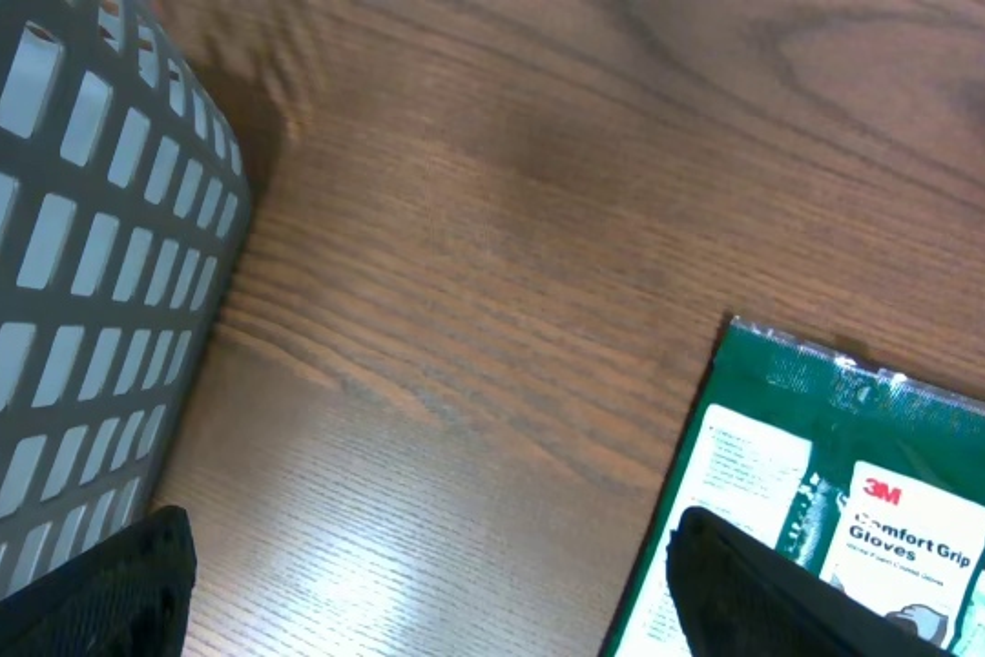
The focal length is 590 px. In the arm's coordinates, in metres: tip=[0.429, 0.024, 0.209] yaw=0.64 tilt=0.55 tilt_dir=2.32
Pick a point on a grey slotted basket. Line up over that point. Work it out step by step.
Grey slotted basket: pixel (46, 203)
Going straight down, the gripper lands at: (454, 430)
Gap right in the image ≈ -0.105 m
Gap up in the image ≈ 0.072 m
Image right, in the arm's axes = (cos(yaw), sin(yaw)) = (cos(0.64), sin(0.64)) = (0.802, 0.597)
Image up, in the arm's axes = (-sin(yaw), cos(yaw)) = (-0.597, 0.802)
Move = gap right · image right + gap up · image up = -0.105 · (0.802, 0.597) + 0.072 · (-0.597, 0.802) = (-0.127, -0.005) m
Goal = tip + move = (0.429, 0.024) + (-0.127, -0.005) = (0.302, 0.019) m
Length of the move = √((-0.127)² + (-0.005)²) = 0.127 m
Lined up before moving (within 0.02 m)? 0.127 ≥ 0.02, so no
